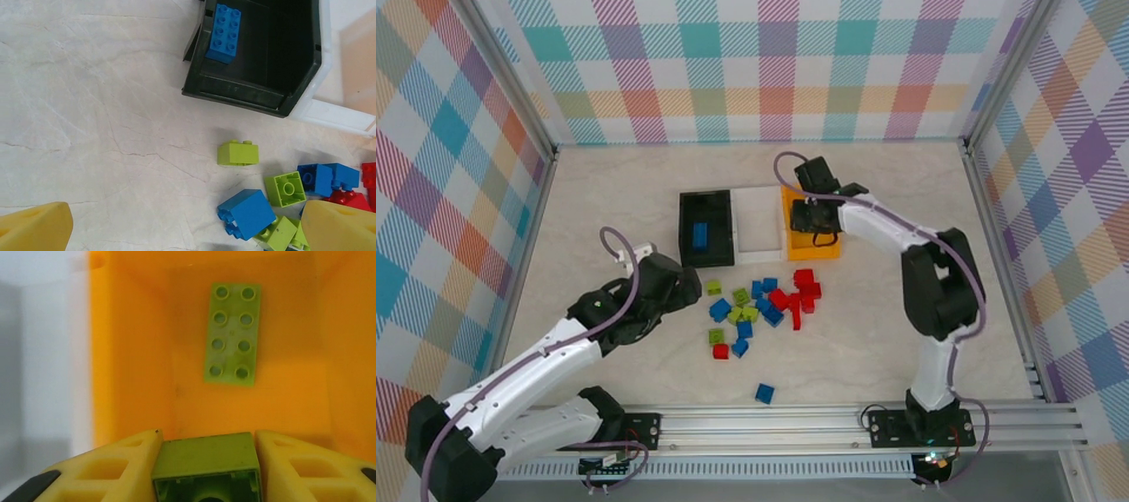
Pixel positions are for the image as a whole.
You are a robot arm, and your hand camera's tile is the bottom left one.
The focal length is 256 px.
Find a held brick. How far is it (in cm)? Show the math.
Pixel: (205, 466)
Edge pixels: (152, 476), (259, 466)
Size in the image = sqrt((259 - 152)**2 + (476 - 466)**2) = 107 px
Physical size ~ 3.0 cm
Distance = focal length * physical size / size in the image = 256 * 3.0 / 107 = 7.2 cm
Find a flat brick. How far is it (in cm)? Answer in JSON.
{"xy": [232, 332], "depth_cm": 15.9}
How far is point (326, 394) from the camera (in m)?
0.157
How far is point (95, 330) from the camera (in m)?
0.102
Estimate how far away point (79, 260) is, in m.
0.187
